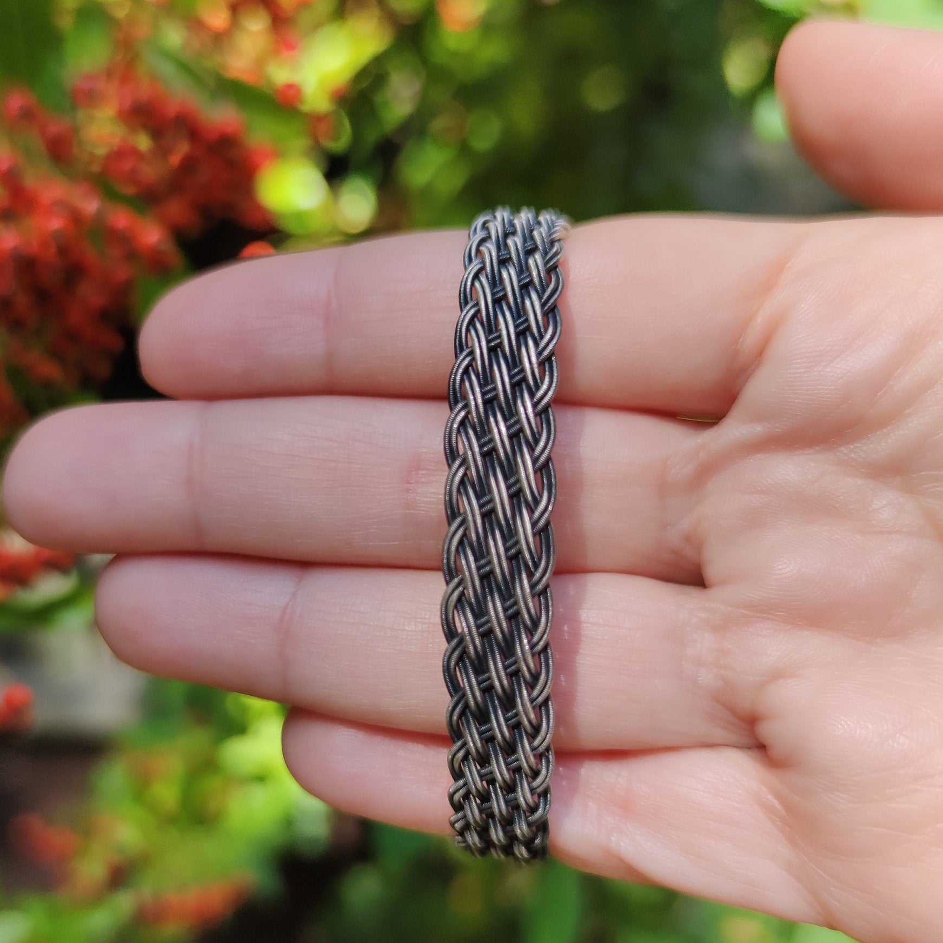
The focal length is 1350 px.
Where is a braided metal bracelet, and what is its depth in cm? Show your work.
Pixel: (499, 535)
Opposite edges: (495, 856), (504, 208)
Apparent size = √((504 − 495)² + (856 − 208)²) = 648 px
Physical size ≈ 7.0 cm
Depth = focal length × physical size / apparent size = 1350 × 7.0 / 648 = 14.6 cm
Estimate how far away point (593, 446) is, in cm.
15.4
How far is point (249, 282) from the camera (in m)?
0.155
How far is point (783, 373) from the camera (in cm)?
14.2
